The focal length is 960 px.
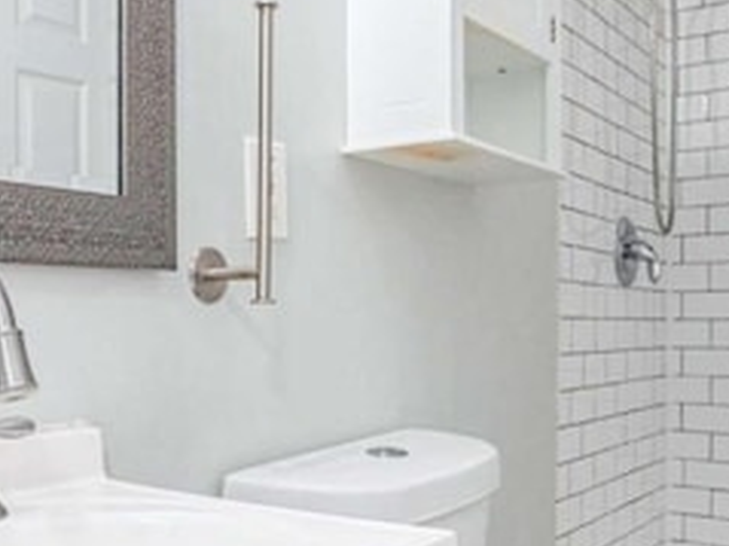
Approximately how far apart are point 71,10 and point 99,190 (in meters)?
0.19

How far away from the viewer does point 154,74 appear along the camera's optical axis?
3.58ft

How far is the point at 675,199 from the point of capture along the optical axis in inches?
107

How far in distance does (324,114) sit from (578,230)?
3.19ft

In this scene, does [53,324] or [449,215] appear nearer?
[53,324]

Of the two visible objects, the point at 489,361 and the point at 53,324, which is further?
the point at 489,361

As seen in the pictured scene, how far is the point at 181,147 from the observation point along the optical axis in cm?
114

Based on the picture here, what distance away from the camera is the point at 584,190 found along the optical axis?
2214 millimetres

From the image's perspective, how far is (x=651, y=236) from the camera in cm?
261

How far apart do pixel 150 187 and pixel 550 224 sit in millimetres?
1151

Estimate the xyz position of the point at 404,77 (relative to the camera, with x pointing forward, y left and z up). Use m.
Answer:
(1.37, -0.05, 0.27)

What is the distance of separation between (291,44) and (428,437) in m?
0.60

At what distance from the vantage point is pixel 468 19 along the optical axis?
4.58 ft

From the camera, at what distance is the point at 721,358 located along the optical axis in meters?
2.65

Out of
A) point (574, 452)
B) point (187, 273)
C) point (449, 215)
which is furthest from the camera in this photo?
point (574, 452)

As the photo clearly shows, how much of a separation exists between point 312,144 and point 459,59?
0.24 meters

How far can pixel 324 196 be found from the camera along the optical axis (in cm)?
138

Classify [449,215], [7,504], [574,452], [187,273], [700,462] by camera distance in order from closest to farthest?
[7,504] < [187,273] < [449,215] < [574,452] < [700,462]

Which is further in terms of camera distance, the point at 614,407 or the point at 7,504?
the point at 614,407

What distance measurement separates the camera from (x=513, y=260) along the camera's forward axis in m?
1.88

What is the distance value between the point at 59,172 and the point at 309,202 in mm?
422

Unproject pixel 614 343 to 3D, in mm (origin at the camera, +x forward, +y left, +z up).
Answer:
(2366, -605, -176)

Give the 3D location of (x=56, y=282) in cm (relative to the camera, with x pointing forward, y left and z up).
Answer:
(99, 33, -1)
